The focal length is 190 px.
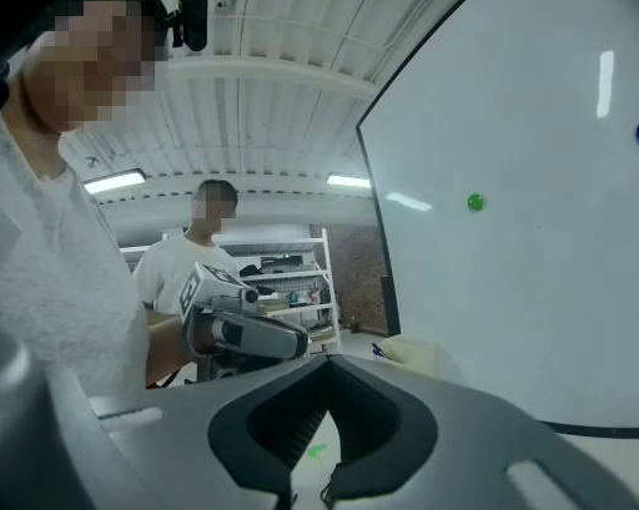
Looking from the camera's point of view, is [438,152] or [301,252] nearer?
[438,152]

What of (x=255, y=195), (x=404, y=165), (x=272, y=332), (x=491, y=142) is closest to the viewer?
(x=272, y=332)

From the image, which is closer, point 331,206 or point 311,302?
point 311,302

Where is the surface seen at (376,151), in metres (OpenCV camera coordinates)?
(0.180, -0.342, 0.562)

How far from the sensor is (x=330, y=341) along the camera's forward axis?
194.5cm

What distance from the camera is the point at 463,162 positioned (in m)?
0.297

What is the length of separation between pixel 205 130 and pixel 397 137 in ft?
6.048

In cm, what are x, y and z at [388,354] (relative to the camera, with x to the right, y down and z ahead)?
(16.4, 23.9, 39.6)

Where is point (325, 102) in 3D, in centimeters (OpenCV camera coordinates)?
(2.7, -135.6, 144.2)

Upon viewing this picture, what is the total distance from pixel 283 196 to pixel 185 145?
4.404 feet

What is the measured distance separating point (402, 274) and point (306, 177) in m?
2.272

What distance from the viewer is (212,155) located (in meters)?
1.791

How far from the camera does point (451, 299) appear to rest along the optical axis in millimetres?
332

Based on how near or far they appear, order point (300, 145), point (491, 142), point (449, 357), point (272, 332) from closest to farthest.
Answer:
point (272, 332), point (491, 142), point (449, 357), point (300, 145)

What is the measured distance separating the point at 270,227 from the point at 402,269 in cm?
301.5

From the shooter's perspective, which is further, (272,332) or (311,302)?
(311,302)

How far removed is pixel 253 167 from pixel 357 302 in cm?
261.6

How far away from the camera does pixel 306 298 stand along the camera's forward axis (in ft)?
7.117

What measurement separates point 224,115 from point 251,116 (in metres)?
0.243

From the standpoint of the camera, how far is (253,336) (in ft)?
0.499

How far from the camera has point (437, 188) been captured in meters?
0.363

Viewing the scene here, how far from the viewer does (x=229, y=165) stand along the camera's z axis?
6.541 ft

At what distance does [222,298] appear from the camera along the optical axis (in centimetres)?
20.5
